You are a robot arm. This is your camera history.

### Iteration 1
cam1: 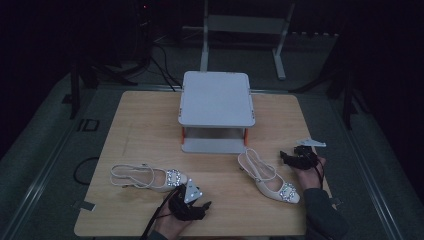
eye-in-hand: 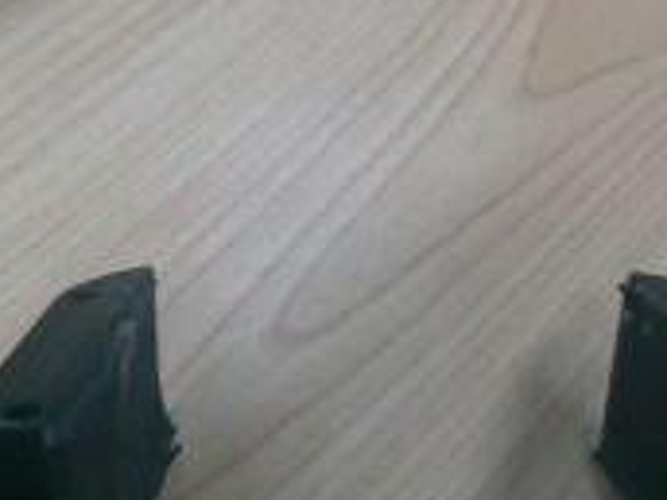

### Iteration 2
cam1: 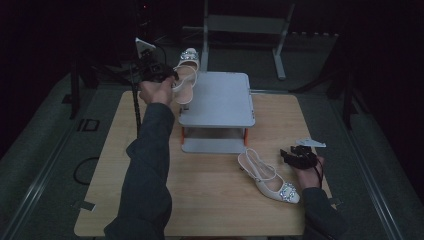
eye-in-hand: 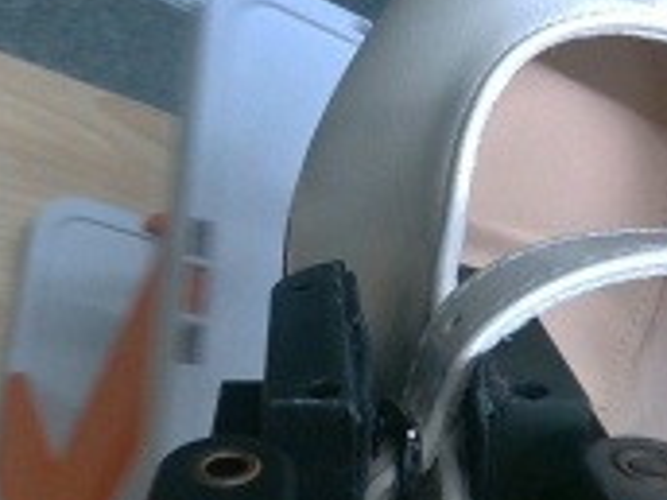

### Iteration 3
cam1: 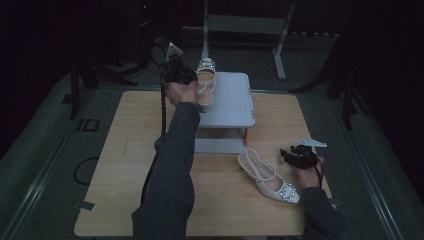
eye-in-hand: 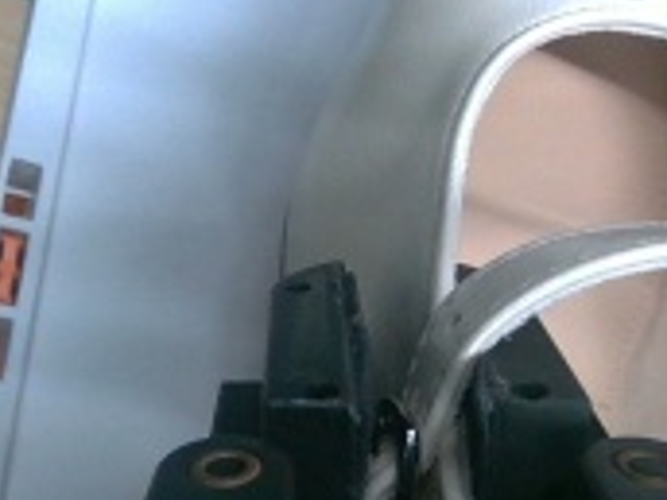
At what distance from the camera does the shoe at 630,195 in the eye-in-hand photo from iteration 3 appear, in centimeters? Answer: Somewhere near 17.0 centimeters.
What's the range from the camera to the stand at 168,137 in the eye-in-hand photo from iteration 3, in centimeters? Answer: The stand at 168,137 in the eye-in-hand photo from iteration 3 sits about 14.8 centimeters away.
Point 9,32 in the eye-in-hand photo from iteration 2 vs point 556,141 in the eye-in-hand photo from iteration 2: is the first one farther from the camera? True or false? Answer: True
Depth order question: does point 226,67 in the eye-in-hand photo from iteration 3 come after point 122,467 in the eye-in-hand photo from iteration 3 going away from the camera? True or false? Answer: True
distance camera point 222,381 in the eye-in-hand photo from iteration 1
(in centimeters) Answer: Looks like 10.8 centimeters.
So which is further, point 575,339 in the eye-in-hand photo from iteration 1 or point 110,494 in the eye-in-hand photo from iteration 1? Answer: Point 575,339 in the eye-in-hand photo from iteration 1 lies farther out.
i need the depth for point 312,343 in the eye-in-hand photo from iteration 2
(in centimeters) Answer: Depth: 8.9 centimeters.
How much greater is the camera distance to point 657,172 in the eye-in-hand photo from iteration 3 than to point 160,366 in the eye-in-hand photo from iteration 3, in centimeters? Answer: Close to 3.3 centimeters.
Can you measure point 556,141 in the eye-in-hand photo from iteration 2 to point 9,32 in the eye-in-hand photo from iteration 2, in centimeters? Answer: Somewhere around 101.7 centimeters.
